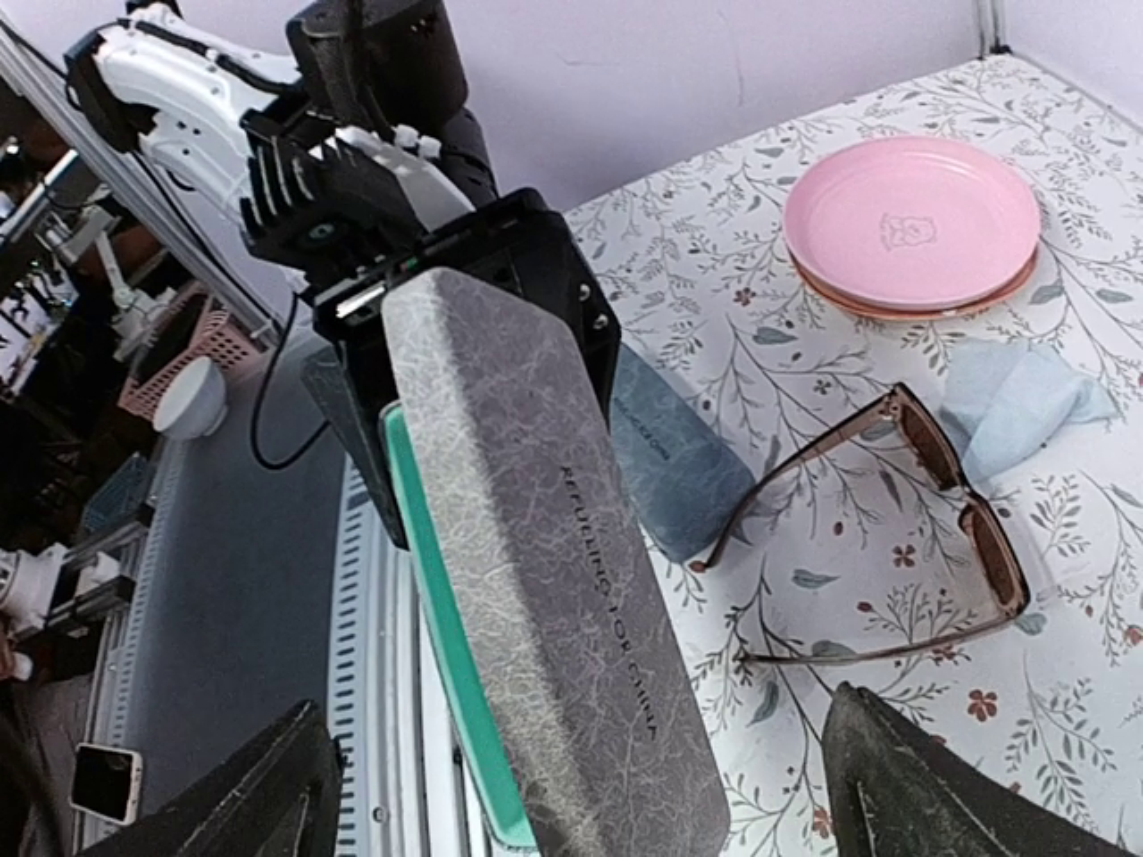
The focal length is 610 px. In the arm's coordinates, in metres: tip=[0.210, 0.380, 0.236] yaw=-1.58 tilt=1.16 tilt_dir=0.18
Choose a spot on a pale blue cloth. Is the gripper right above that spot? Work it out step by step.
Pale blue cloth: pixel (1009, 393)
Spot straight below the gripper: (632, 753)
Offset right in the picture ≈ 0.188 m
Offset up in the picture ≈ 0.179 m
Picture right, in the arm's axes = (cos(yaw), sin(yaw)) = (cos(-1.58), sin(-1.58)) = (-0.009, -1.000)
Picture up, in the arm's axes = (-sin(yaw), cos(yaw)) = (1.000, -0.009)
Move = offset right × picture right + offset up × picture up = 0.188 × (-0.009, -1.000) + 0.179 × (1.000, -0.009) = (0.177, -0.190) m
New position = tip + move = (0.210, 0.380) + (0.177, -0.190) = (0.387, 0.190) m
Length of the move = √(0.177² + (-0.190)²) = 0.260 m
Lined up (within 0.02 m)? 0.260 ≥ 0.02, so no
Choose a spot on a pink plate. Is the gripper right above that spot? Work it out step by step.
Pink plate: pixel (915, 224)
Spot straight below the gripper: (632, 753)
Offset right in the picture ≈ 0.195 m
Offset up in the picture ≈ 0.345 m
Picture right, in the arm's axes = (cos(yaw), sin(yaw)) = (cos(-1.58), sin(-1.58)) = (-0.009, -1.000)
Picture up, in the arm's axes = (-sin(yaw), cos(yaw)) = (1.000, -0.009)
Move = offset right × picture right + offset up × picture up = 0.195 × (-0.009, -1.000) + 0.345 × (1.000, -0.009) = (0.343, -0.198) m
New position = tip + move = (0.210, 0.380) + (0.343, -0.198) = (0.553, 0.182) m
Length of the move = √(0.343² + (-0.198)²) = 0.396 m
Lined up (within 0.02 m)? 0.396 ≥ 0.02, so no
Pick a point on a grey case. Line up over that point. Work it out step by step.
Grey case: pixel (574, 643)
Spot straight below the gripper: (632, 753)
Offset right in the picture ≈ -0.005 m
Offset up in the picture ≈ 0.020 m
Picture right, in the arm's axes = (cos(yaw), sin(yaw)) = (cos(-1.58), sin(-1.58)) = (-0.009, -1.000)
Picture up, in the arm's axes = (-sin(yaw), cos(yaw)) = (1.000, -0.009)
Move = offset right × picture right + offset up × picture up = -0.005 × (-0.009, -1.000) + 0.020 × (1.000, -0.009) = (0.020, 0.005) m
New position = tip + move = (0.210, 0.380) + (0.020, 0.005) = (0.230, 0.385) m
Length of the move = √(0.020² + 0.005²) = 0.021 m
Already lined up (within 0.02 m)? 0.021 ≥ 0.02, so no
